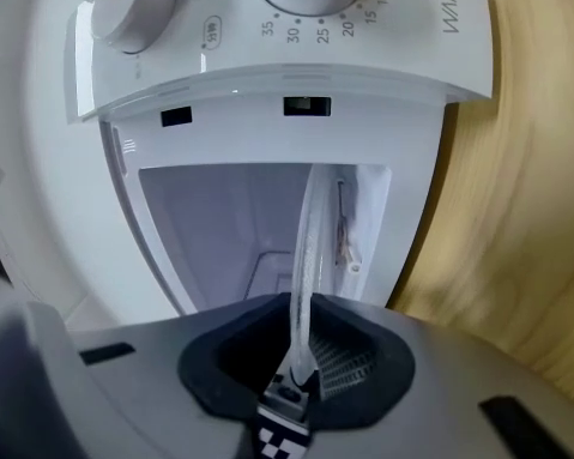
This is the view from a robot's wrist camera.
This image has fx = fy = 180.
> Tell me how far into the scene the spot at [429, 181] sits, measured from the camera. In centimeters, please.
The spot at [429, 181] sits about 8.9 cm away.
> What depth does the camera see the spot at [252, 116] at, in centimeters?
Close to 8.4 cm.
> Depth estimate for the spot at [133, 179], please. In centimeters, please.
The spot at [133, 179] sits about 11.4 cm away.
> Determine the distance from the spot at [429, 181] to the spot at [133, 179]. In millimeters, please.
Roughly 207 mm in a straight line.
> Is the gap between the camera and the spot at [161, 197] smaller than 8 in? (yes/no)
Yes.
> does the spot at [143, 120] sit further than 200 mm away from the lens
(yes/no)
No.
